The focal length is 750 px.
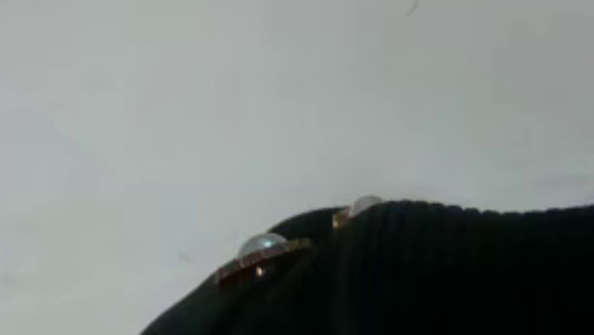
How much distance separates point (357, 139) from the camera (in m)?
0.477

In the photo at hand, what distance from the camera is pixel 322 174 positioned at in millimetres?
494

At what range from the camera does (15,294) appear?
0.565 m

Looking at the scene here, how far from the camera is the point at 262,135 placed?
1.560 feet

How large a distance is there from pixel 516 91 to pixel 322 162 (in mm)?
132

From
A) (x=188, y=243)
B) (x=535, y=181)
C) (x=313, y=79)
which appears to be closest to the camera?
(x=313, y=79)

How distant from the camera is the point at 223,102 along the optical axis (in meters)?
0.462

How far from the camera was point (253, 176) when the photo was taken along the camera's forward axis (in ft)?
1.628

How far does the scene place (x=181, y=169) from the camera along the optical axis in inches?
19.42

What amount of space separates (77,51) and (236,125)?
98 millimetres

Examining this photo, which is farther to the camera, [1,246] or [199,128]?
[1,246]

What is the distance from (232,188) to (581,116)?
23.1 centimetres

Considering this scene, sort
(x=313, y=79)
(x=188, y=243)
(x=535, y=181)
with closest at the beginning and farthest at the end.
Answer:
(x=313, y=79)
(x=535, y=181)
(x=188, y=243)

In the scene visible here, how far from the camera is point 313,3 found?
42.2cm

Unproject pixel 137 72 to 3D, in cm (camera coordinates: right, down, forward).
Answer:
(-8.9, -5.4, 45.3)

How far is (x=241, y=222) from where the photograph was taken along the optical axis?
52.0 centimetres

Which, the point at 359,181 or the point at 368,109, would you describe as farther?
the point at 359,181

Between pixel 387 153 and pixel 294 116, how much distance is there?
65mm

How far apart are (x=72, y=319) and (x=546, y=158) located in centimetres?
36.1

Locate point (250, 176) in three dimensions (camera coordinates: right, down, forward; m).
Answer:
(-0.028, 0.006, 0.496)

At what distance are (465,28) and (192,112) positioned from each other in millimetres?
170

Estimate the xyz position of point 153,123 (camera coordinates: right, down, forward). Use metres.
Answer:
(-0.084, -0.026, 0.473)
